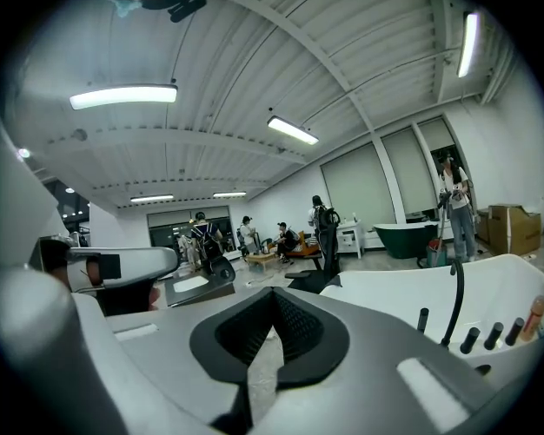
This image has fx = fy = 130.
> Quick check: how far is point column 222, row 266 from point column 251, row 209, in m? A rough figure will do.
3.86 m
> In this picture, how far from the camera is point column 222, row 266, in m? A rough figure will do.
1.89 m
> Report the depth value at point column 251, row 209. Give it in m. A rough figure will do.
5.58 m
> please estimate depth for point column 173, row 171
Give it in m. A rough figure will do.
2.50 m
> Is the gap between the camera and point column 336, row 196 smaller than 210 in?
Yes
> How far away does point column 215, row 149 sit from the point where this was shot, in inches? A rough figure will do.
92 in
